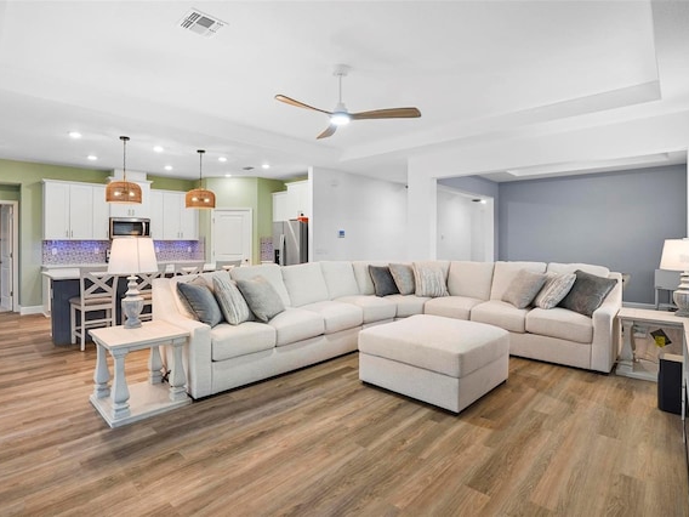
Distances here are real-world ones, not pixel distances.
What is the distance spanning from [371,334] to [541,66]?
276 cm

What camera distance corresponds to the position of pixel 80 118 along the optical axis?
14.0 feet

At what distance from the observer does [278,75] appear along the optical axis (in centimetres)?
363

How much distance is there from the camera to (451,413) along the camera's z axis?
9.50 feet

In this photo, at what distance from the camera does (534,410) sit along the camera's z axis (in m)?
2.95

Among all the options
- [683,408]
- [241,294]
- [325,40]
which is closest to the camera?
[683,408]

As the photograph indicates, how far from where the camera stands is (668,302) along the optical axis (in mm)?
6886

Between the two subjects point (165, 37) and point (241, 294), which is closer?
point (165, 37)

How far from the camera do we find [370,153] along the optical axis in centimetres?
621

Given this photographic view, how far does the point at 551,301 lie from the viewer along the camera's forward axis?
420 centimetres

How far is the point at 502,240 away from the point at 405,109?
633 centimetres

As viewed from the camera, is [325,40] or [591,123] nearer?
[325,40]

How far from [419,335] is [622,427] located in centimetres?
146

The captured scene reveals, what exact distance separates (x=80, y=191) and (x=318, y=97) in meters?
5.27

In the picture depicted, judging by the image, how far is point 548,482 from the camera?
2107 millimetres

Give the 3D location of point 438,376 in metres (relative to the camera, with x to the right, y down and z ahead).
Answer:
(0.70, 0.88, 2.97)

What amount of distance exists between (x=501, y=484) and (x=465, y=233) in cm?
756

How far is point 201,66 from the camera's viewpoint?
342 centimetres

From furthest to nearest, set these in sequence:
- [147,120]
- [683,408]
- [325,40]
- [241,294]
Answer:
[147,120], [241,294], [325,40], [683,408]

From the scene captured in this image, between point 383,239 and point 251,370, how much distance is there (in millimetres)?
5400

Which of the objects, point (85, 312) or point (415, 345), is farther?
point (85, 312)

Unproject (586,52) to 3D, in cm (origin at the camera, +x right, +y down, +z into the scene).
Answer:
(195, -166, 324)

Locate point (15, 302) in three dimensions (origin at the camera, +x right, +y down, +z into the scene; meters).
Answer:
(-5.86, 0.79, 6.91)
